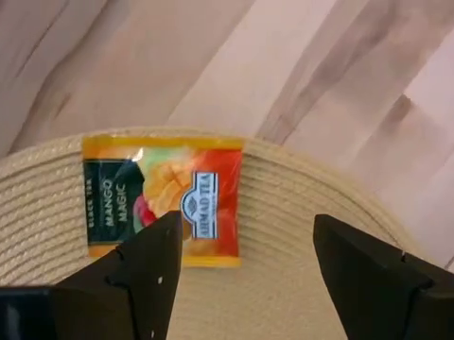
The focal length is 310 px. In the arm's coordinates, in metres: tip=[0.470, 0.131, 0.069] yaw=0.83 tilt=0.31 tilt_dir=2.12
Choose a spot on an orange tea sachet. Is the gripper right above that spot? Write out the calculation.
Orange tea sachet: at (163, 198)
Spot straight below the gripper: (237, 207)
Offset right in the image: about -0.037 m
Offset up in the image: about 0.004 m
Image right, in the arm's axes = (cos(yaw), sin(yaw)) = (cos(0.83), sin(0.83)) = (0.675, 0.738)
Image up, in the arm's axes = (-sin(yaw), cos(yaw)) = (-0.738, 0.675)
Move = offset right * image right + offset up * image up = -0.037 * (0.675, 0.738) + 0.004 * (-0.738, 0.675) = (-0.028, -0.025) m
Goal = tip + move = (0.470, 0.131) + (-0.028, -0.025) = (0.442, 0.106) m
Length of the move = sqrt((-0.028)^2 + (-0.025)^2) = 0.038 m
Lined up (within 0.02 m)? 0.038 >= 0.02, so no
